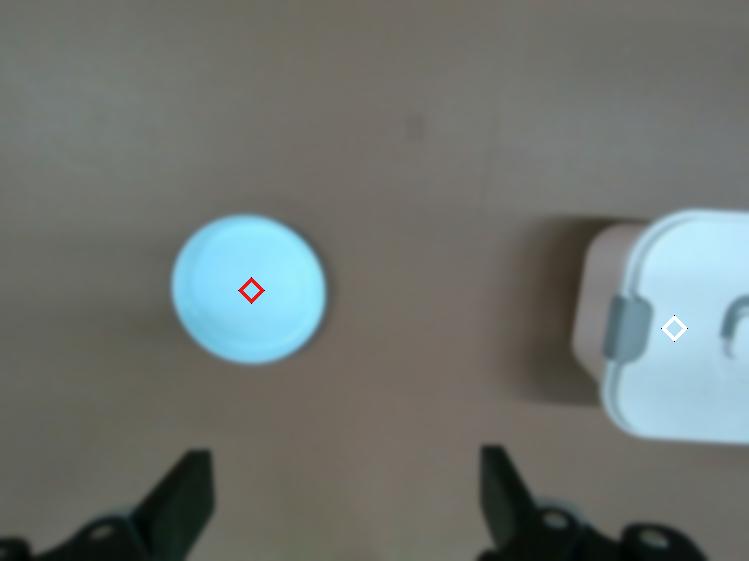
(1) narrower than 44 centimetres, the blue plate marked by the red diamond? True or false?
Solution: True.
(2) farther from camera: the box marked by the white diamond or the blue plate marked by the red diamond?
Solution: blue plate
